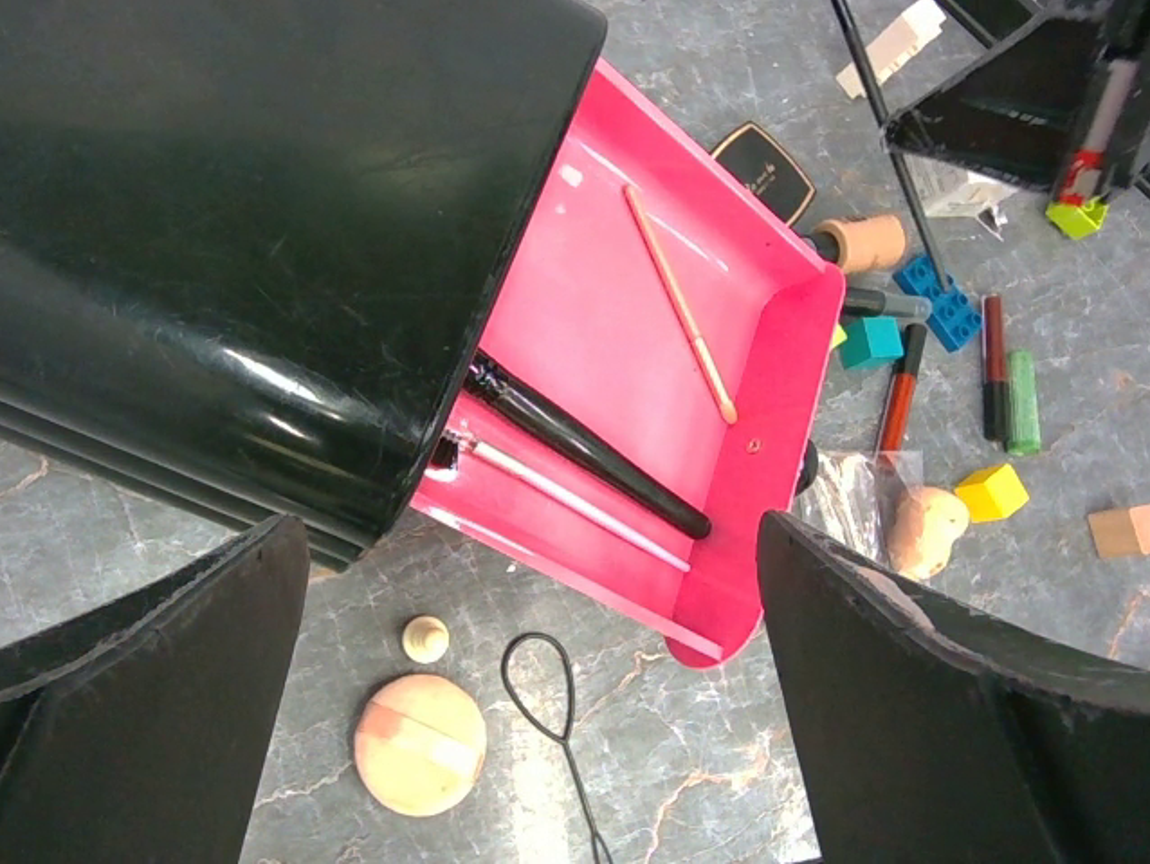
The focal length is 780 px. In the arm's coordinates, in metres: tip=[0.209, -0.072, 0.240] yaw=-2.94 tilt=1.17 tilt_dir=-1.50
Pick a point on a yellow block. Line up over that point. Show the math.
Yellow block: pixel (990, 489)
Going straight down, the gripper lands at: (382, 598)
Offset right in the image ≈ 0.353 m
Offset up in the image ≈ 0.066 m
Image right, in the arm's axes = (cos(yaw), sin(yaw)) = (cos(-2.94), sin(-2.94)) = (-0.980, -0.200)
Image up, in the arm's axes = (-sin(yaw), cos(yaw)) = (0.200, -0.980)
Move = offset right * image right + offset up * image up = 0.353 * (-0.980, -0.200) + 0.066 * (0.200, -0.980) = (-0.333, -0.135) m
Target = tip + move = (0.209, -0.072) + (-0.333, -0.135) = (-0.124, -0.207) m
Length of the move = sqrt((-0.333)^2 + (-0.135)^2) = 0.359 m
Lined up before moving (within 0.02 m)? 0.359 >= 0.02, so no
